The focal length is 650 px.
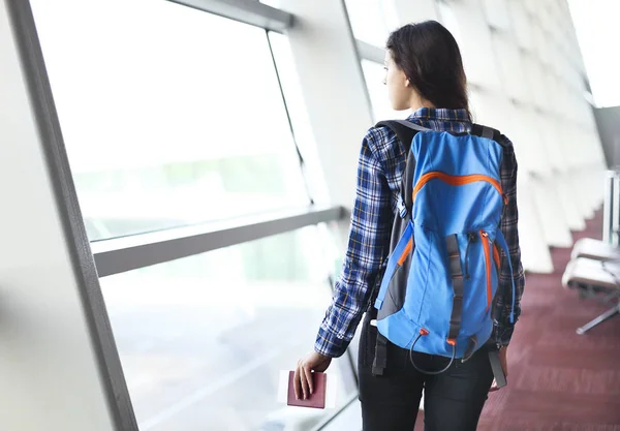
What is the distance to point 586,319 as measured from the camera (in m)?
5.01

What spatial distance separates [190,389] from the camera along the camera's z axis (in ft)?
7.79

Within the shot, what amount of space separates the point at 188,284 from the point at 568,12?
1707 cm

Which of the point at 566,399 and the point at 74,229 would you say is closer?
the point at 74,229

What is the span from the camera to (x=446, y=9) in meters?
6.38

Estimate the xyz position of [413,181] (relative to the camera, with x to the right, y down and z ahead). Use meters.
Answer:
(0.21, -0.07, 1.33)

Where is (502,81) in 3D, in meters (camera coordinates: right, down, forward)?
(2.04, -1.42, 6.86)

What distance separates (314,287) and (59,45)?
1.82m

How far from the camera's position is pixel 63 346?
1.36 meters

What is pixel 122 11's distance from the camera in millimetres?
2318

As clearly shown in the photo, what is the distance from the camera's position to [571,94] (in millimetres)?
15578

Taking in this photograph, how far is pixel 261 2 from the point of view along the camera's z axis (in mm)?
3004

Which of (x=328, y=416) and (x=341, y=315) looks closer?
(x=341, y=315)

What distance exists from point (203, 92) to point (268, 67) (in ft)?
1.95

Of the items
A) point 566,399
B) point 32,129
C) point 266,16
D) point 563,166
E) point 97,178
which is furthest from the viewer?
point 563,166

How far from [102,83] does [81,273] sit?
3.45ft

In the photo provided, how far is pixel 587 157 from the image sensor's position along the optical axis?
15.4 meters

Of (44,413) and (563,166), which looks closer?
(44,413)

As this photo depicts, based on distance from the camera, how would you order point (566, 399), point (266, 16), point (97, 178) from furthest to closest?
1. point (566, 399)
2. point (266, 16)
3. point (97, 178)

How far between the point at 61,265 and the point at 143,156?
1066 millimetres

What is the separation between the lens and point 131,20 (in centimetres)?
236

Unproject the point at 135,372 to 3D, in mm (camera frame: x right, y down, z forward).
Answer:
(-567, 512, 2113)

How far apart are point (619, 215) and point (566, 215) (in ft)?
14.6
